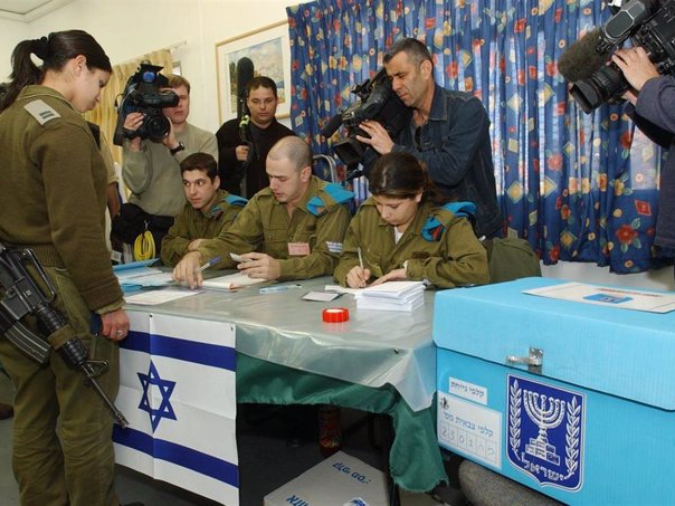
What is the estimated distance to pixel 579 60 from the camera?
1.38 meters

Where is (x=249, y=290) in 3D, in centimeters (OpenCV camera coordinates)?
(-28, 12, 175)

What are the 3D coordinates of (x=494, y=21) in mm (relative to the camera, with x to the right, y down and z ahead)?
(719, -1058, 2493)

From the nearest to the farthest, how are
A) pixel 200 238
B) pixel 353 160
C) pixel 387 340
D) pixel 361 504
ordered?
1. pixel 387 340
2. pixel 361 504
3. pixel 353 160
4. pixel 200 238

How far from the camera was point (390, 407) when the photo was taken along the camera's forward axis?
108 centimetres

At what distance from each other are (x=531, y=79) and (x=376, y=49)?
35.3 inches

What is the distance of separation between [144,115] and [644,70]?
1.84 metres

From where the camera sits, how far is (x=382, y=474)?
153 cm

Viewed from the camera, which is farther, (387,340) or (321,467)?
(321,467)

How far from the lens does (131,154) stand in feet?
8.13

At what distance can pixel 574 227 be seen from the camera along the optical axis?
234cm

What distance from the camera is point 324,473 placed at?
1567 millimetres

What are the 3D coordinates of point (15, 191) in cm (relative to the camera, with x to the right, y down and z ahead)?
(-75, -14, 130)

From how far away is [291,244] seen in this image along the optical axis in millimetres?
2140

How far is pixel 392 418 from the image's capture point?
1.09 meters

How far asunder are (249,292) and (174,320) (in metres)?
0.37

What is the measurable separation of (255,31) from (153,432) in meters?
2.86

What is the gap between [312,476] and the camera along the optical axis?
1.55 meters

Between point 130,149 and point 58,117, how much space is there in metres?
1.25

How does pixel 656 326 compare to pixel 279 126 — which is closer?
pixel 656 326

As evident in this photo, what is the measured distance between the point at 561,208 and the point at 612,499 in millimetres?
1777

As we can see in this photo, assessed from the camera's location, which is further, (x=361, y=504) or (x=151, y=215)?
(x=151, y=215)

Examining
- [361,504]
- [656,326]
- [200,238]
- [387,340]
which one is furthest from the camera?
[200,238]
